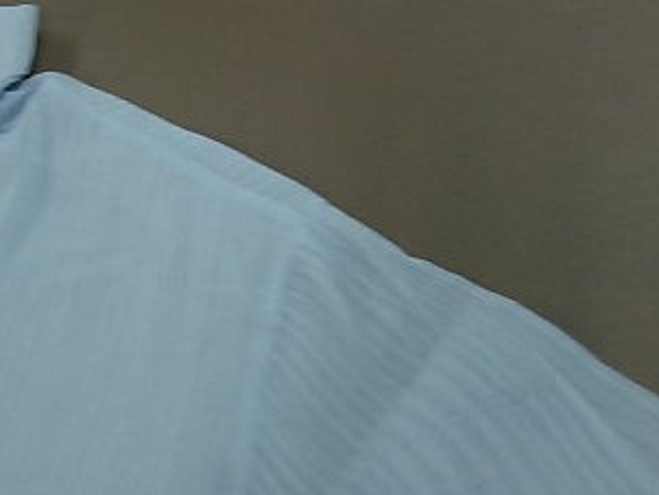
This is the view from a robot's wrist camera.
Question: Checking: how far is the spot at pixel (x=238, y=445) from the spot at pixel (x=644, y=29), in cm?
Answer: approx. 21.7cm

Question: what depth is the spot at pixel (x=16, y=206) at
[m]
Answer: approx. 0.416m

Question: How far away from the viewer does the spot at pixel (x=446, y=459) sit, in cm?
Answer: approx. 26.3cm

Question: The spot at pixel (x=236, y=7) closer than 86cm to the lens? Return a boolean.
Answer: true

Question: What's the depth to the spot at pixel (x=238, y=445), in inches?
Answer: approx. 13.4in

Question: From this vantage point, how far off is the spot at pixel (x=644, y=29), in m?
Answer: approx. 0.392m

